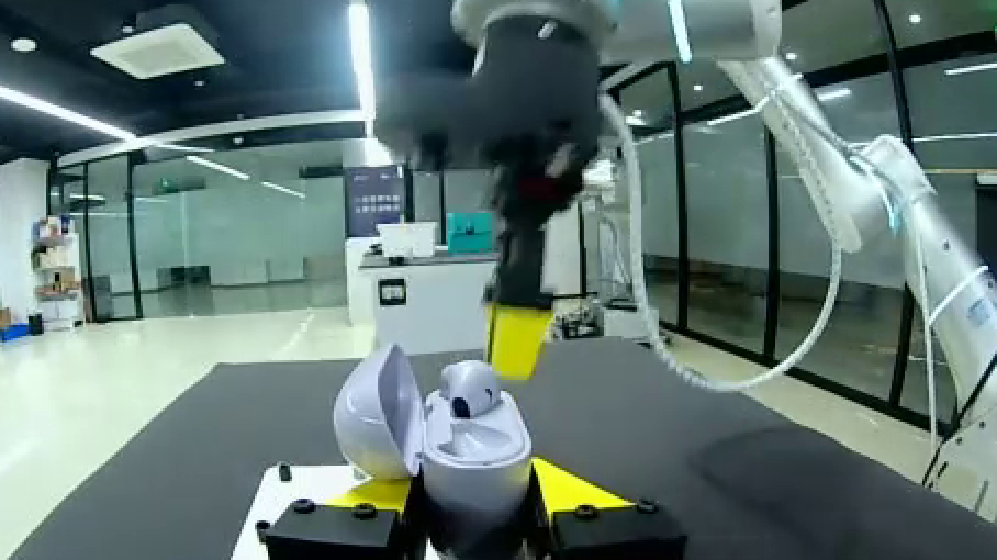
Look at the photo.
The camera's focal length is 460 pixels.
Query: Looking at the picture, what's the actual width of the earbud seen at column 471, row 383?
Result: Approx. 1.5 cm.
